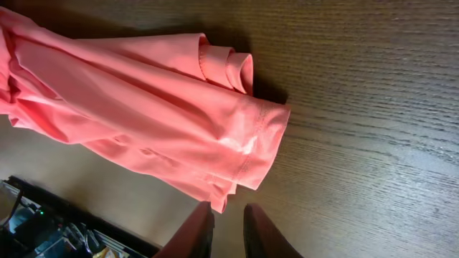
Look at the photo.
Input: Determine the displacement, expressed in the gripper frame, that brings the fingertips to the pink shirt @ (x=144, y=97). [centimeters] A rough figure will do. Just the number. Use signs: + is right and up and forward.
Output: -6, +2, +10
